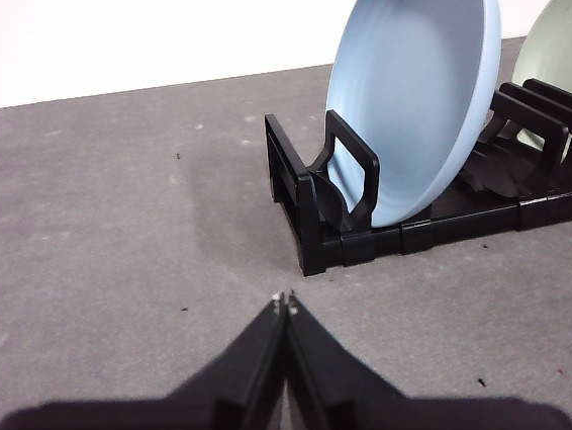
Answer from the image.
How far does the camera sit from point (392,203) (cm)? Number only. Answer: 31.4
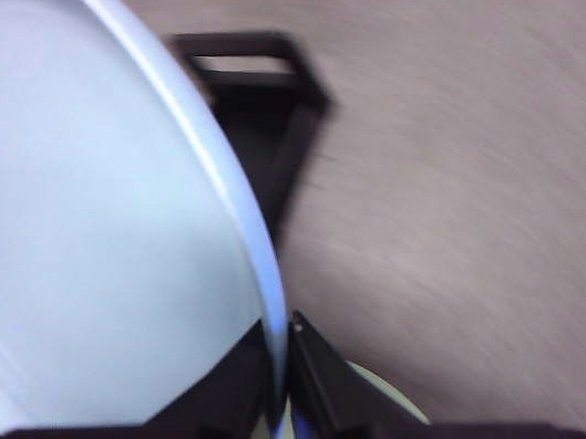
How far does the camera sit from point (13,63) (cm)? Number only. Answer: 14.6
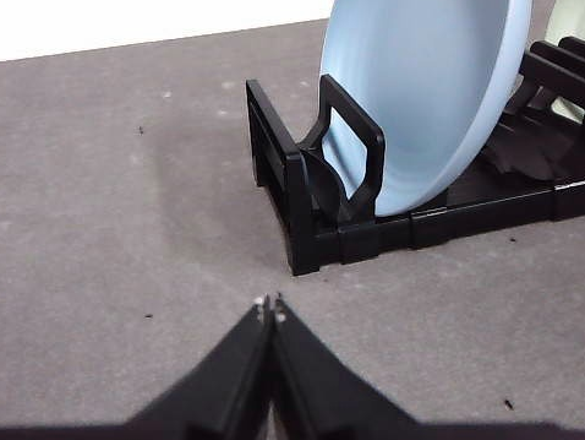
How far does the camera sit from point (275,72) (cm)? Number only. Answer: 58.4
